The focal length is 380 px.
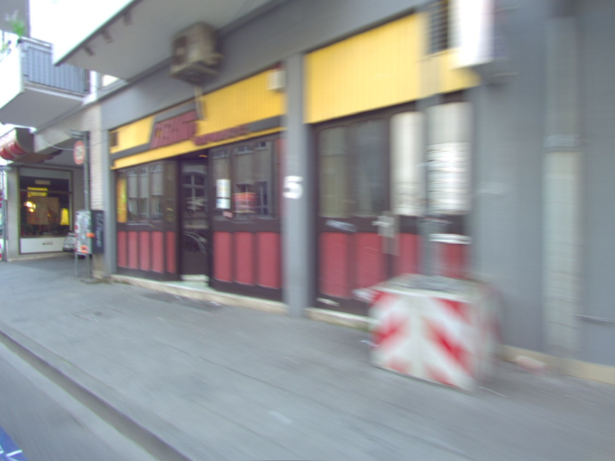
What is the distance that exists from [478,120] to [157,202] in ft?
22.0

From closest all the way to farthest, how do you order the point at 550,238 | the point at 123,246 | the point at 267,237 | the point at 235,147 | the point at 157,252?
the point at 550,238 < the point at 267,237 < the point at 235,147 < the point at 157,252 < the point at 123,246

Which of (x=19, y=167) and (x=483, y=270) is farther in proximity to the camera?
(x=19, y=167)

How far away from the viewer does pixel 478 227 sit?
387 centimetres

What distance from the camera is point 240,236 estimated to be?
6.25m

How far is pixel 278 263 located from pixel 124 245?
16.2ft

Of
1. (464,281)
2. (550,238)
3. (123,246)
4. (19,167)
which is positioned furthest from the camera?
(19,167)

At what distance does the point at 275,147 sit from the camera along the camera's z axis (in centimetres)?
564

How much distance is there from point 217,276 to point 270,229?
246 cm

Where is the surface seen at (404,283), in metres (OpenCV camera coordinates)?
(1.11, 0.60, 4.50)

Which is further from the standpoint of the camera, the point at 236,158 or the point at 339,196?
the point at 236,158

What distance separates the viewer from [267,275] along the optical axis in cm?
588

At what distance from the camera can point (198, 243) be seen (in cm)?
851

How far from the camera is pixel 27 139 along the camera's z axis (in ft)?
40.2

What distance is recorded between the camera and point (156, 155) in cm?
769

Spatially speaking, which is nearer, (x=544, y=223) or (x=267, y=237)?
(x=544, y=223)

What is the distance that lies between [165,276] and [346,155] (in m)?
4.46

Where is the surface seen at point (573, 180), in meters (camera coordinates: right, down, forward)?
(2.19, -0.40, 3.30)

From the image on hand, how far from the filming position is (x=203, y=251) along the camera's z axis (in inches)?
325

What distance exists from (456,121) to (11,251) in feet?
56.7

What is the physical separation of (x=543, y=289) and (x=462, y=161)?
54.9 inches

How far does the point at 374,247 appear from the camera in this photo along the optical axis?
4762 millimetres

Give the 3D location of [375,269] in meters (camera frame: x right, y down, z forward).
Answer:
(0.83, 0.47, 4.77)
